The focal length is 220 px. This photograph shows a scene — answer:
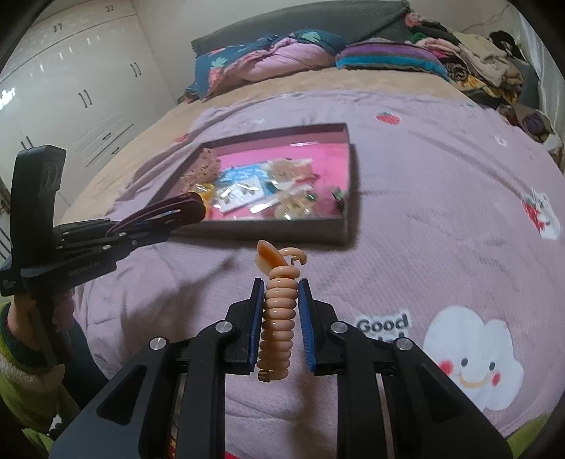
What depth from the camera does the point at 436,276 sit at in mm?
159

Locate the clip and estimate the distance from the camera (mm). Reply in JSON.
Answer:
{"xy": [177, 210], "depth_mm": 186}

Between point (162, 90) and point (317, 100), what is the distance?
2.74 m

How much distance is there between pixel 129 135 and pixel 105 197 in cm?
195.5

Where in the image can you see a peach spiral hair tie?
(277,318)

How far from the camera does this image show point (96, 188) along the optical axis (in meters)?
0.73

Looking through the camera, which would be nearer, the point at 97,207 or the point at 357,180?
the point at 357,180

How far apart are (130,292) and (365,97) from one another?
0.69m

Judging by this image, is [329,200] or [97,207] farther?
[97,207]

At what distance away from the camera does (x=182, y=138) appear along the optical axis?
55.4 centimetres

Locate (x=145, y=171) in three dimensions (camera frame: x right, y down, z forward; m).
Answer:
(-0.367, -0.164, 0.490)

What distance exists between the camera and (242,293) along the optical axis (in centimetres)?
21.0

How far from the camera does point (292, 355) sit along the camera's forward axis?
0.16 m

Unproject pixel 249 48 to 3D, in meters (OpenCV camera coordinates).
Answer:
(-0.193, -1.143, 0.978)

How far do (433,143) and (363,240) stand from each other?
0.825 ft

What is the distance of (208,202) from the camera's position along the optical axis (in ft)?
1.01

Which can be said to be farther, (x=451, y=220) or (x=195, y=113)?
(x=195, y=113)

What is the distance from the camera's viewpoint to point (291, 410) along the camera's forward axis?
0.418ft

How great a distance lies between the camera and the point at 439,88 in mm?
525

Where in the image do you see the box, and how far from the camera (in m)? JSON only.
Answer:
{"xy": [283, 228], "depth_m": 0.218}

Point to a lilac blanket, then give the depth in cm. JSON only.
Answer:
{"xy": [441, 230], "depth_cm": 18.6}
